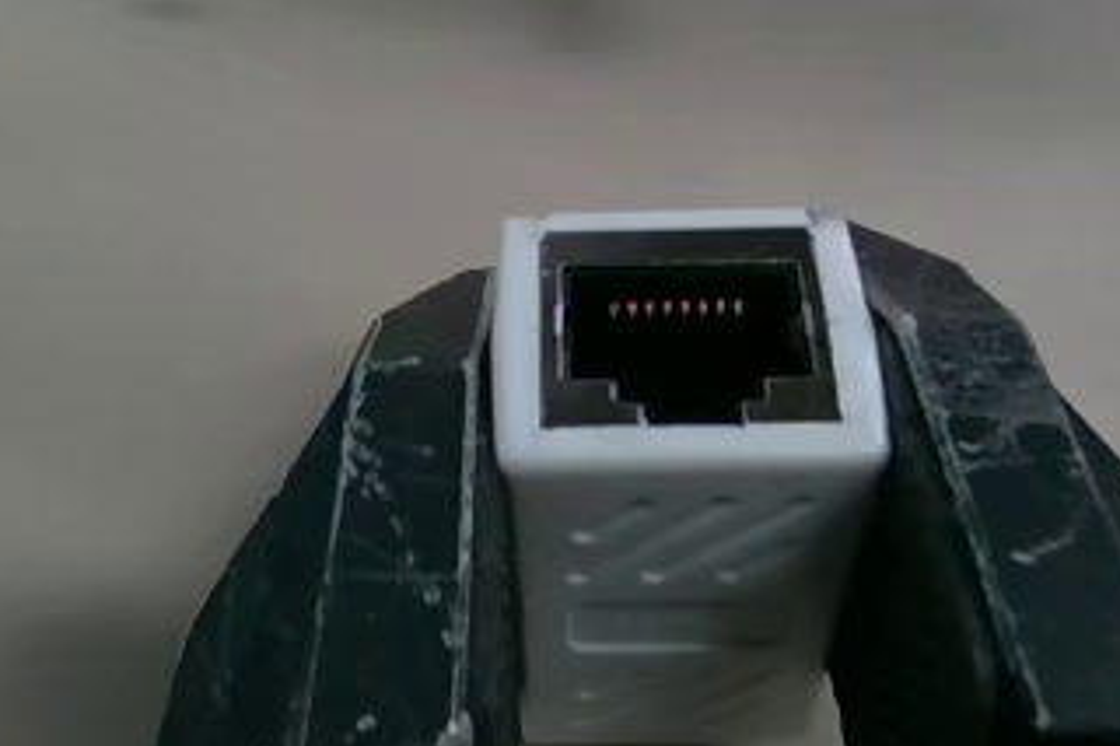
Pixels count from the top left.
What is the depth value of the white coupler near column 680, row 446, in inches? Roughly 2.8 in
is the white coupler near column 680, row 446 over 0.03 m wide No
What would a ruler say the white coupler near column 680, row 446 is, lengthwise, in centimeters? Roughly 3.4 cm
